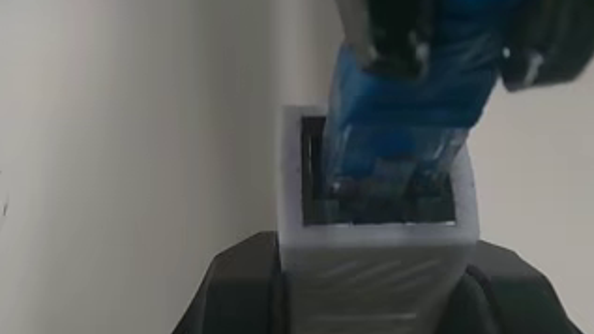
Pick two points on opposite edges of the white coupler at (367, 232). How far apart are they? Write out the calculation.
Actual size: about 2.0 cm
Endpoints: (278, 232), (478, 232)
Apparent size = 478 - 278 = 200 px
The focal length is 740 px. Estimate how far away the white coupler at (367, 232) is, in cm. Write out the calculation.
Distance from the camera = focal length * actual size / apparent size = 740 * 2.0 / 200 = 7.4 cm
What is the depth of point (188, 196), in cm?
11.4
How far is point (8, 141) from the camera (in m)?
0.119
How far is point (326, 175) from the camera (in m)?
0.076
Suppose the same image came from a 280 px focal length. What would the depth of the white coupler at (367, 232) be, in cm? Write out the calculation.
Distance from the camera = focal length * actual size / apparent size = 280 * 2.0 / 200 = 2.8 cm
